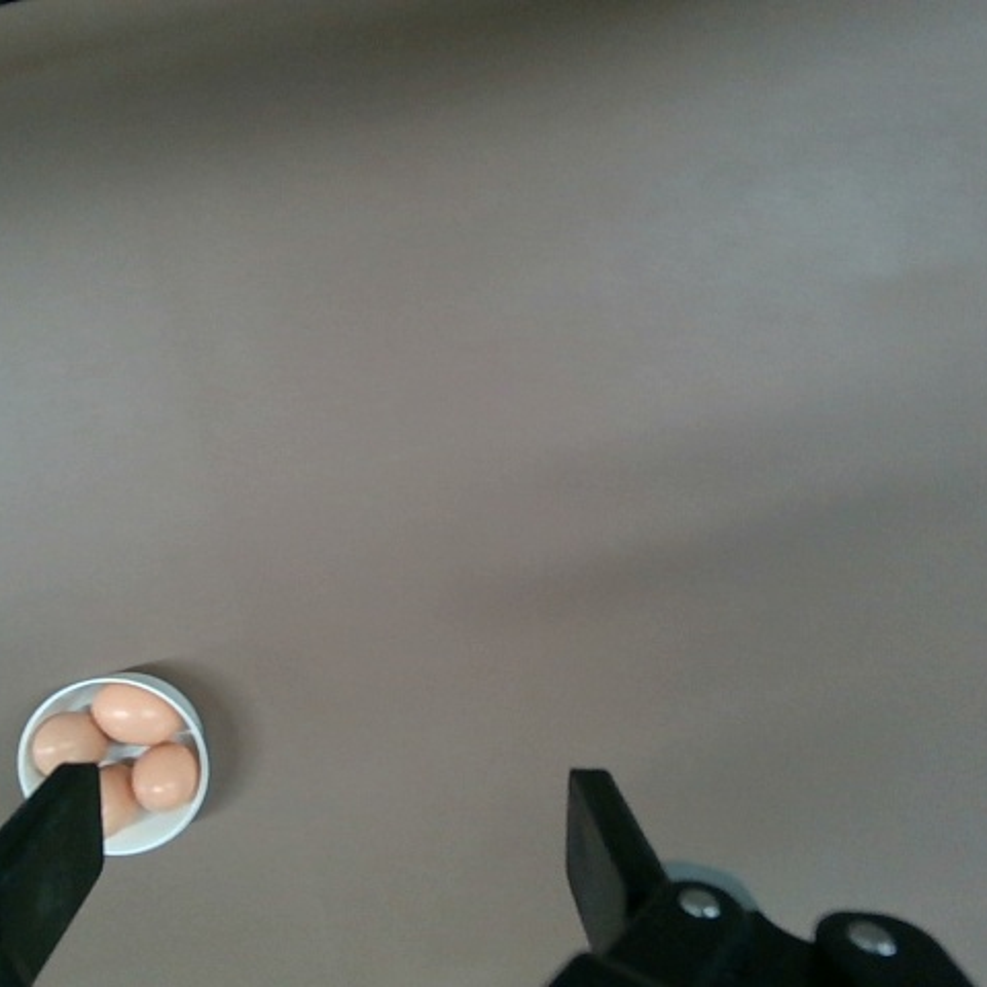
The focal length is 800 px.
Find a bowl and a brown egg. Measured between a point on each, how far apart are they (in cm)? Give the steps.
Bowl: at (149, 831), depth ≈ 52.3 cm
Brown egg: at (130, 714), depth ≈ 50.3 cm
Gap in the image plane ≈ 8.3 cm
Depth gap = 52.3 - 50.3 = 2.0 cm
Straight-line distance = √(gap in the image plane² + depth gap²) = √(8.3² + 2.0²) = 8.5 cm
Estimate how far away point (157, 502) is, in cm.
53.4
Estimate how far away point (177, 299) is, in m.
0.52
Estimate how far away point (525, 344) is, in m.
0.53
